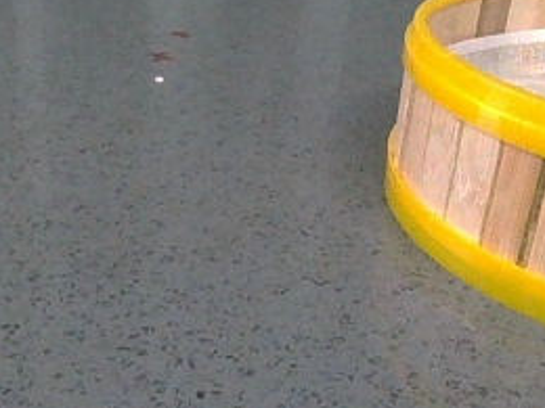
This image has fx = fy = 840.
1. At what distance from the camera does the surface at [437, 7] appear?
345 millimetres.
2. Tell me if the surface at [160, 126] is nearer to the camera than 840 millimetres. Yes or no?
Yes.
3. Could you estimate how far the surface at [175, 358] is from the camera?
231 millimetres.
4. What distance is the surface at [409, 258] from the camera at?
290 millimetres.
